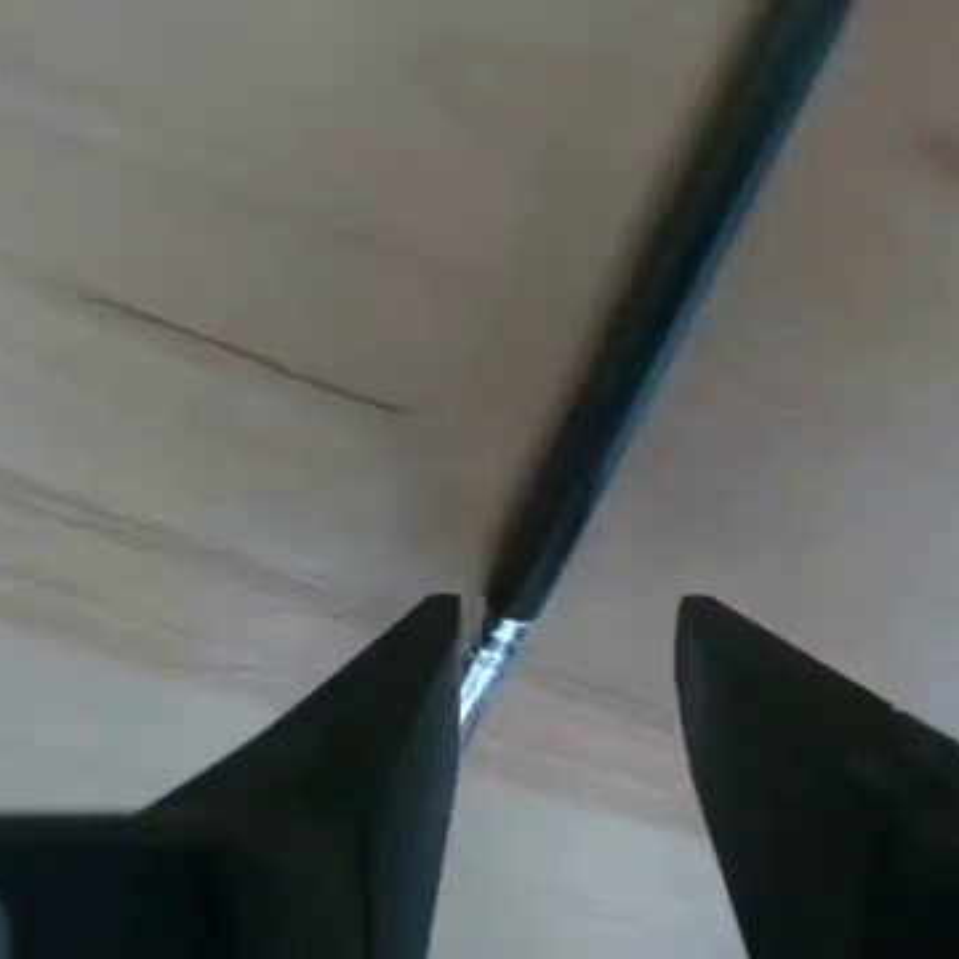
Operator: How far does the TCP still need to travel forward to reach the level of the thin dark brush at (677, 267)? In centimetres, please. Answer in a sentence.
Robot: The forward distance from the fingertips along the tool axis to the thin dark brush at (677, 267) is 0.6 centimetres.
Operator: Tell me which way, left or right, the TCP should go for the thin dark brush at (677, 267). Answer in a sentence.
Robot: To reach the thin dark brush at (677, 267), the hand has to go right.
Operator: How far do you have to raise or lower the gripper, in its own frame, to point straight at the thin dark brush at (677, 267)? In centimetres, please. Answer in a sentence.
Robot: The end-effector-frame vertical offset from the gripper line to the thin dark brush at (677, 267) comes out to 4.4 centimetres up.
